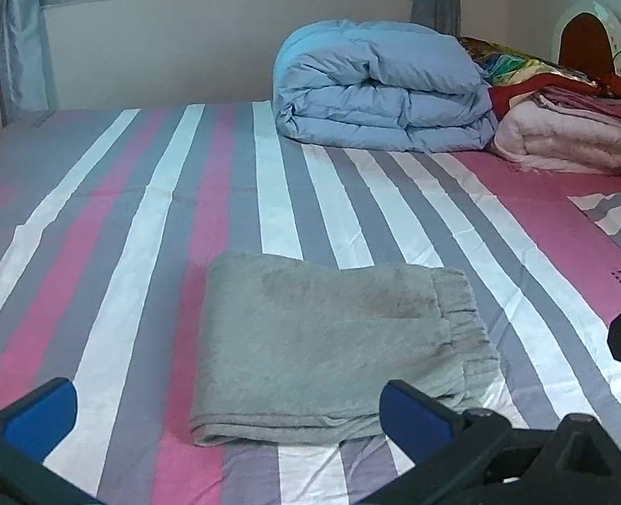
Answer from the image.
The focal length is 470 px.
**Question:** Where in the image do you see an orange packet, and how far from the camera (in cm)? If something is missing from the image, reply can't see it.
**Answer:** can't see it

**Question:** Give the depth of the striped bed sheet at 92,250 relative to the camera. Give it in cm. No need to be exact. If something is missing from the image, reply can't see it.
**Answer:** I'd estimate 65 centimeters.

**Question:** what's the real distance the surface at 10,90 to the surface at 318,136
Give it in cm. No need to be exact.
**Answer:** They're about 138 centimeters apart.

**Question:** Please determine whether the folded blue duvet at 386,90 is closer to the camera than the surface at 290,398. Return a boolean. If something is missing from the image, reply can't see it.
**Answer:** false

